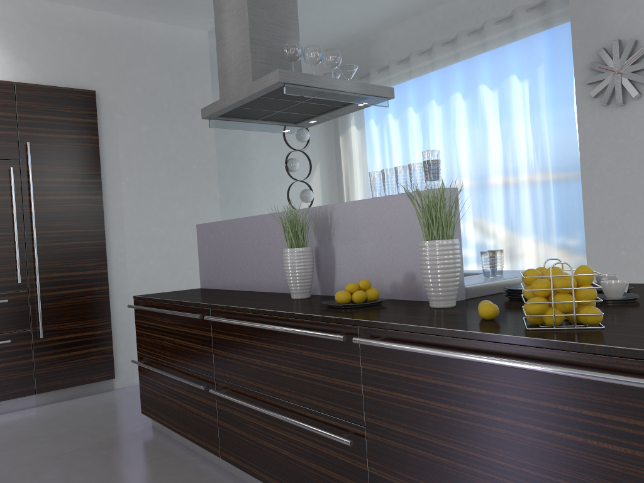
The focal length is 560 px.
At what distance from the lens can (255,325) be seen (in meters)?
2.31

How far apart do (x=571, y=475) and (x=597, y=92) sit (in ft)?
12.9

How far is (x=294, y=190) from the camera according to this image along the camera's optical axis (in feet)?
22.8

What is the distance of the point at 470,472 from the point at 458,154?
15.1ft

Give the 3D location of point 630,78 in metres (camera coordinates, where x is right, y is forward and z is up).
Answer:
(2.35, 4.25, 1.24)

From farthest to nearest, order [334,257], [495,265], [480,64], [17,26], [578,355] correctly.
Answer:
[480,64] → [17,26] → [334,257] → [495,265] → [578,355]

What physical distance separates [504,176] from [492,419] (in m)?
4.16

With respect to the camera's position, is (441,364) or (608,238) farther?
(608,238)

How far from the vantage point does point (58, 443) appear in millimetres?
3416

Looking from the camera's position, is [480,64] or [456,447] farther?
[480,64]

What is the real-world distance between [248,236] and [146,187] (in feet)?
6.52

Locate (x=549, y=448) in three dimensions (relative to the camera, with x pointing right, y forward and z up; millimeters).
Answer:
(549, 1343, -499)

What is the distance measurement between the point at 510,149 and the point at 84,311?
4026 mm

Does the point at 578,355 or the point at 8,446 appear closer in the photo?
the point at 578,355

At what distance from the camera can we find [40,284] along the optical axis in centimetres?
431

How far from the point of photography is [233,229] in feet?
11.4

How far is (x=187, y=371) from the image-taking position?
3.00 metres

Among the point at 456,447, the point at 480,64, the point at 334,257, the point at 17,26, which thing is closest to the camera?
the point at 456,447

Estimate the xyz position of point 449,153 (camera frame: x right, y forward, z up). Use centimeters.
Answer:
(132, 579, 92)

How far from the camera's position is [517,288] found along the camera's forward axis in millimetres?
2057

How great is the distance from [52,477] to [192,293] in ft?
4.02

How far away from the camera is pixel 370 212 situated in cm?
249

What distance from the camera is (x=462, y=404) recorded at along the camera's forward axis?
154cm
